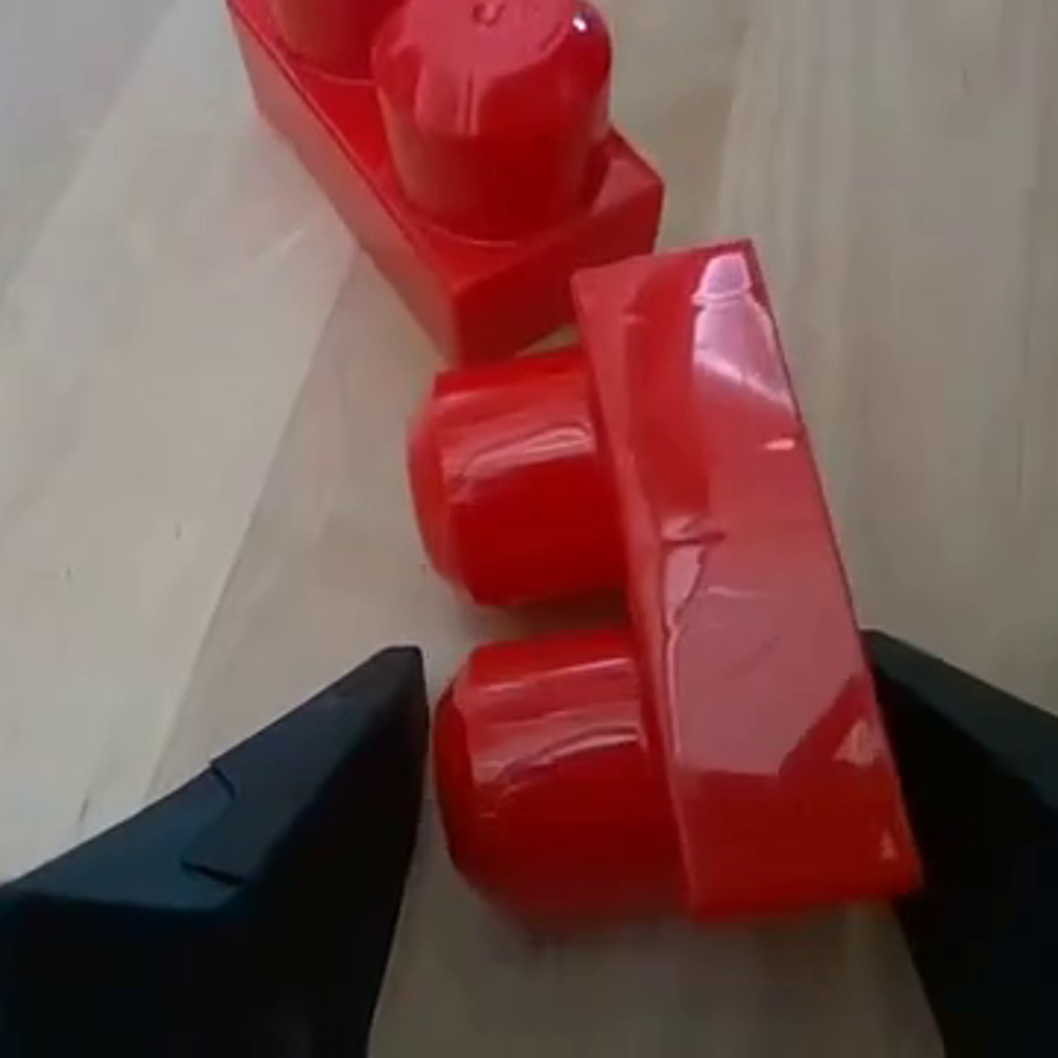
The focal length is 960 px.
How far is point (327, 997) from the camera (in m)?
0.075
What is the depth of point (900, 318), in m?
0.133
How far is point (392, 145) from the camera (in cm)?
11.2
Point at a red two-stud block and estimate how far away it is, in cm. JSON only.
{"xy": [668, 777], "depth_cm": 7.6}
